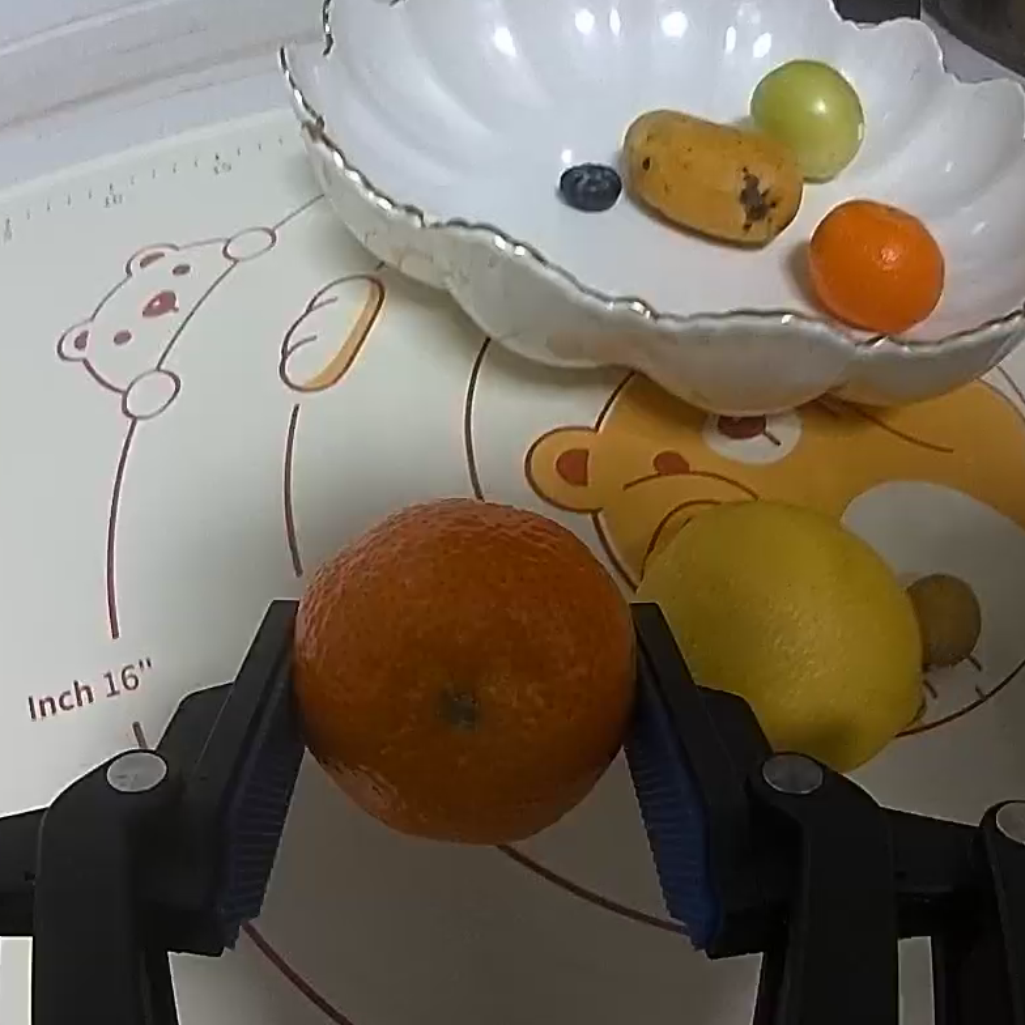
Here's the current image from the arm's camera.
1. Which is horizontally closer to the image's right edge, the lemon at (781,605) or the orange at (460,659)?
The lemon.
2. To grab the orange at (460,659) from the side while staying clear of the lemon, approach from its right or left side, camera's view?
Left.
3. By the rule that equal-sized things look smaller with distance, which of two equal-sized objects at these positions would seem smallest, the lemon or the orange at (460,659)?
The lemon.
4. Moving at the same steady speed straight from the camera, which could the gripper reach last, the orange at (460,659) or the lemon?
The lemon.
